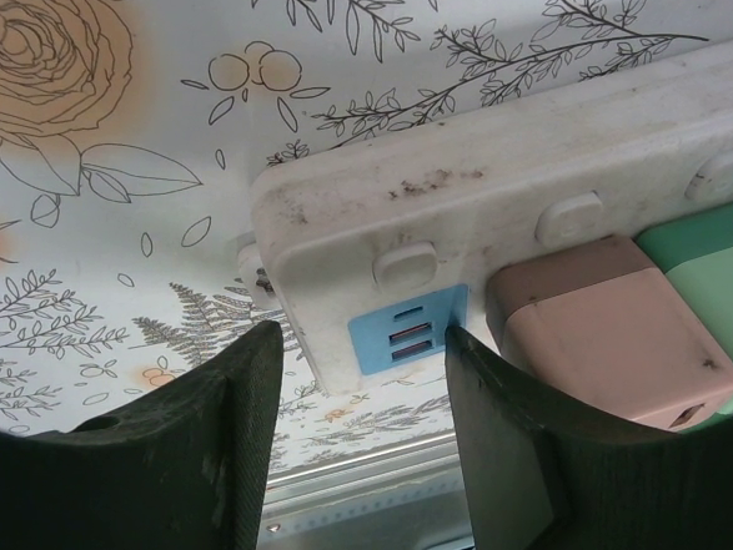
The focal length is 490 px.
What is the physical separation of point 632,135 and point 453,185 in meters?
0.04

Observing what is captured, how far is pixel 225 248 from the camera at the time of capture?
0.452 feet

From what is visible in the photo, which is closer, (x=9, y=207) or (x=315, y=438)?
(x=9, y=207)

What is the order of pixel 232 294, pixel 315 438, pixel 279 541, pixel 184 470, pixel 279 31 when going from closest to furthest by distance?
pixel 184 470 → pixel 279 31 → pixel 232 294 → pixel 315 438 → pixel 279 541

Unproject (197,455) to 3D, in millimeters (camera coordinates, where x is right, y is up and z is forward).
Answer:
(-26, -28, 76)

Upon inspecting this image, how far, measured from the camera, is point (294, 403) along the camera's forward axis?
8.79 inches

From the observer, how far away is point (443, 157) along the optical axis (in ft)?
0.38

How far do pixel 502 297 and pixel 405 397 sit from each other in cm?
14.0

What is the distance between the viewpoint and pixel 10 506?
0.133ft

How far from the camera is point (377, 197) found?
0.11 metres

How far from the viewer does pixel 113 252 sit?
5.02 inches

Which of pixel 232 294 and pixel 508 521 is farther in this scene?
pixel 232 294

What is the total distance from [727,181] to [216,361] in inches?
5.22

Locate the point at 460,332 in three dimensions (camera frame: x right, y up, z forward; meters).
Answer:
(0.025, -0.015, 0.132)

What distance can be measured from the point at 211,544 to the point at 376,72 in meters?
0.10

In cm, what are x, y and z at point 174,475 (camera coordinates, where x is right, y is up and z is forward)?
(-2.6, -2.7, 6.6)

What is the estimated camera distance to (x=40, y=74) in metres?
0.09

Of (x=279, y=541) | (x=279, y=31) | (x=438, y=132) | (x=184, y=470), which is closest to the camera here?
(x=184, y=470)

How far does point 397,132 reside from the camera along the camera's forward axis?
0.12 m

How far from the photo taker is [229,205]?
126 millimetres

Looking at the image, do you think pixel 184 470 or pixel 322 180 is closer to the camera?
pixel 184 470

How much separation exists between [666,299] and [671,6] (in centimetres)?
7.1

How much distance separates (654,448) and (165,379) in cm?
17.1
